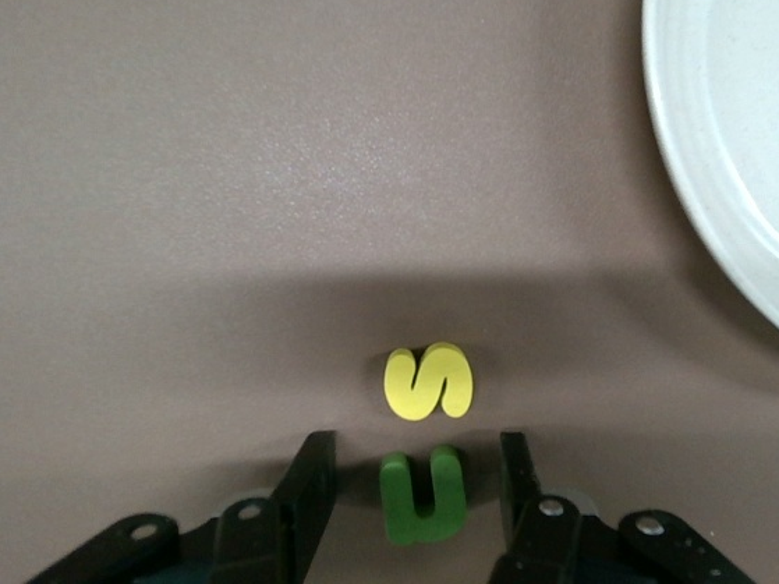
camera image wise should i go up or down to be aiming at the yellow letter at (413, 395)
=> up
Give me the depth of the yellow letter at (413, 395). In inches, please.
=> 5.8 inches
